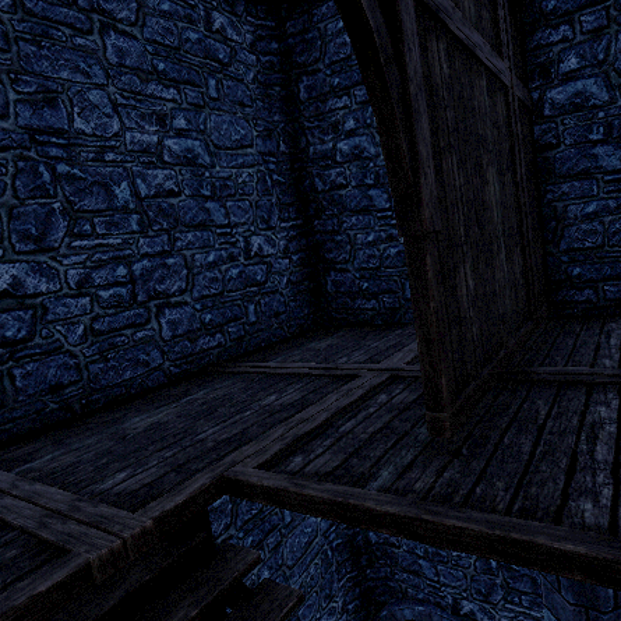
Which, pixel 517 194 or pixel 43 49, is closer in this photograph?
pixel 517 194

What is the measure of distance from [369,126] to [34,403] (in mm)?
6150

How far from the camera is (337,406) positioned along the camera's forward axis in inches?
159

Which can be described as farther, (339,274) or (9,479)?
(339,274)

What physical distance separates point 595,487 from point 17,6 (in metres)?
6.78

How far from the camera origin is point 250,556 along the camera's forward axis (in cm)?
317

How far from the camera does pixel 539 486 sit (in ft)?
7.56

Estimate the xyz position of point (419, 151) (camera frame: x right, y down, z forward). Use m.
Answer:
(0.64, -0.92, 2.49)

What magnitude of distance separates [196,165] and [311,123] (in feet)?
8.43

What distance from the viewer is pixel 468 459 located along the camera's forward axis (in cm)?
273

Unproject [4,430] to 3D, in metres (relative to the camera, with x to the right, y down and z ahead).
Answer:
(-2.95, 1.17, 4.83)

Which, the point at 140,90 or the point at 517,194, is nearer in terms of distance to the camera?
the point at 517,194

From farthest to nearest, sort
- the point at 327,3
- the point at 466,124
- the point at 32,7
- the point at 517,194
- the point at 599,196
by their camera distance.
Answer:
the point at 327,3 → the point at 599,196 → the point at 32,7 → the point at 517,194 → the point at 466,124

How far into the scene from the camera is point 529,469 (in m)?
2.48

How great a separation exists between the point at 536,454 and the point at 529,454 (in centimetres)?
4

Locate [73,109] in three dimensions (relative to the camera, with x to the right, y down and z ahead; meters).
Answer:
(-2.69, -2.32, 5.42)

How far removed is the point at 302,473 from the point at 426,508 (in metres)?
0.96

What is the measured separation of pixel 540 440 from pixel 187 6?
738 cm

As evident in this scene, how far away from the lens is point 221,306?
695 centimetres

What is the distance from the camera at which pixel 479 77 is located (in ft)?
12.7

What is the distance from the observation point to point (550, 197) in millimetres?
5963

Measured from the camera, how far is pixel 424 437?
3.15m

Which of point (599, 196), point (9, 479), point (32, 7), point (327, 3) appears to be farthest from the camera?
point (327, 3)
